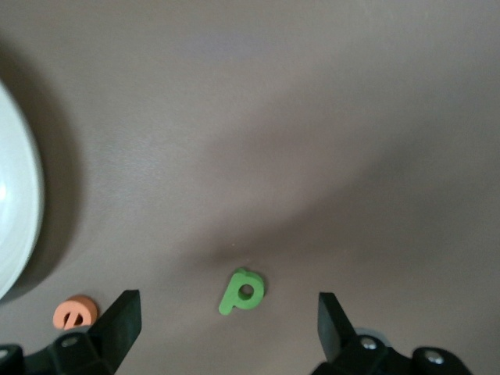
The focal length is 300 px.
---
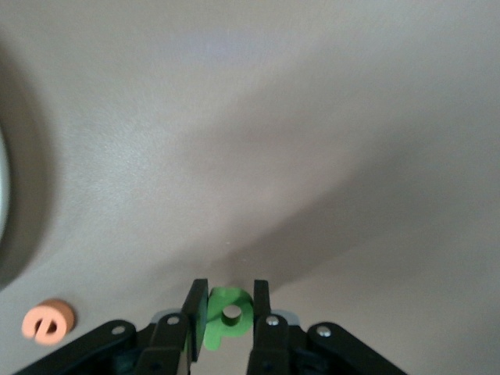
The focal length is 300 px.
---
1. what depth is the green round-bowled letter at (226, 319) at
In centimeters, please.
15.1 cm.
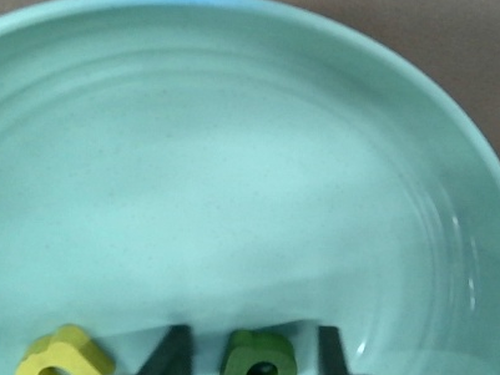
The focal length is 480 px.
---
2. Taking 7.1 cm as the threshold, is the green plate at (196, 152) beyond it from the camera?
yes
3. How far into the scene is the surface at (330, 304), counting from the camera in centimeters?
15.5 cm or so.
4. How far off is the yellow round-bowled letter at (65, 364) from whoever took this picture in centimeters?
It's 15.6 cm away.
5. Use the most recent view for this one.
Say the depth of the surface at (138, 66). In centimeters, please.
Roughly 11.9 cm.
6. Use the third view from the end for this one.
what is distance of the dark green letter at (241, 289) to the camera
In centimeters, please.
It's about 20.7 cm away.
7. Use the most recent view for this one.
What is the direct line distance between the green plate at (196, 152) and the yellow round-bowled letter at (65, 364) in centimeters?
That's roughly 8.1 cm.
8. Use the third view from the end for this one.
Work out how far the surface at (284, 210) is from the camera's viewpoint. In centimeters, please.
19.9 cm, roughly.
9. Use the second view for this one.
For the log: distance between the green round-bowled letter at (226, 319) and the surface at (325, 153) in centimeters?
Just about 10.5 cm.
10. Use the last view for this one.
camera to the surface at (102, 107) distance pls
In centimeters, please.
That's 12.6 cm.
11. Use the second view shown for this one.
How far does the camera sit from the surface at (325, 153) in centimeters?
About 17.4 cm.
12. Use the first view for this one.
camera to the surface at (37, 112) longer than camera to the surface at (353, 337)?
yes
